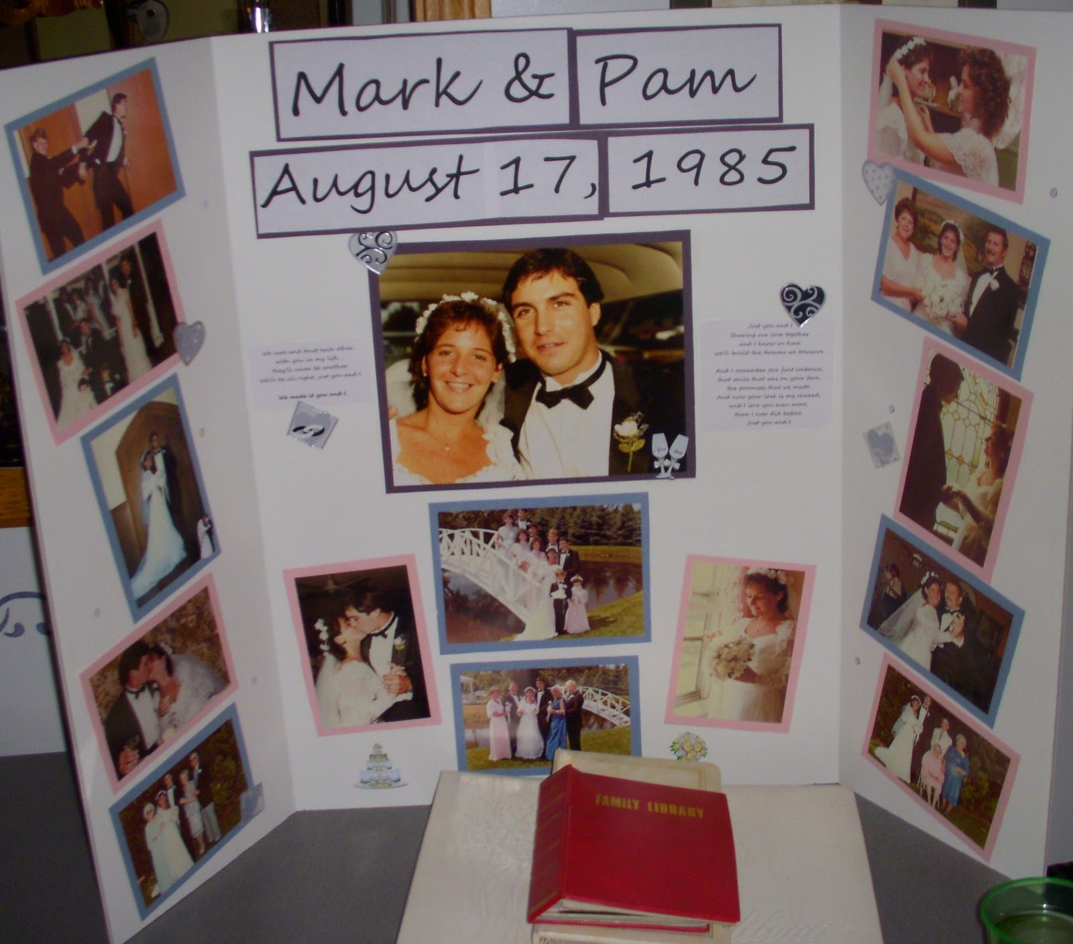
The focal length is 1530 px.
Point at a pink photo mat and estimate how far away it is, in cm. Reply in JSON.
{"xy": [1010, 465], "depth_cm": 112.7}
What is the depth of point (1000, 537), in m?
1.146
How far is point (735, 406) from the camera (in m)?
1.254
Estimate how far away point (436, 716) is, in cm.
132.2
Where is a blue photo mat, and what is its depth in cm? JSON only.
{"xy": [107, 513], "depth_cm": 112.2}
